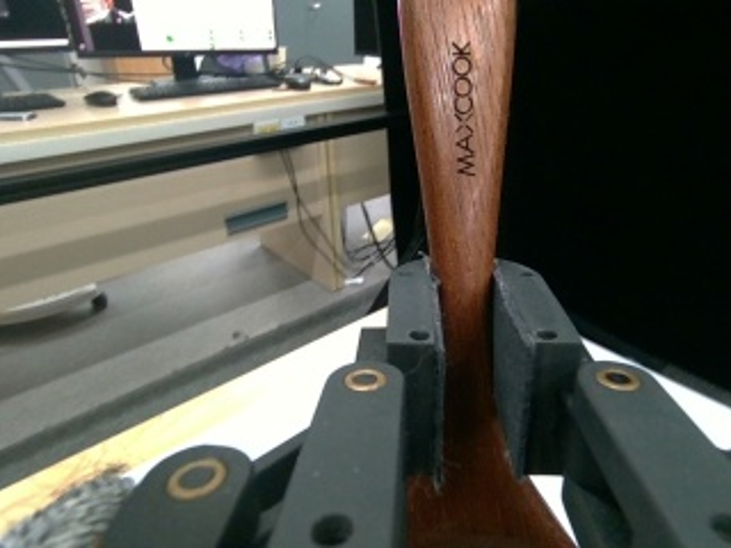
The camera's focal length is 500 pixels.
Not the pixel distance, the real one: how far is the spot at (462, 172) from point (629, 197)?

69 centimeters

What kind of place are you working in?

An office or lab with computer desks.

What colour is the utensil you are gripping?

It is reddish-brown.

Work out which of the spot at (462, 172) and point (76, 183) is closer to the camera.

the spot at (462, 172)

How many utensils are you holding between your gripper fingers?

Just one.

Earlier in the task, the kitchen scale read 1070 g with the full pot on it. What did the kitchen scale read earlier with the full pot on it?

1070 g.

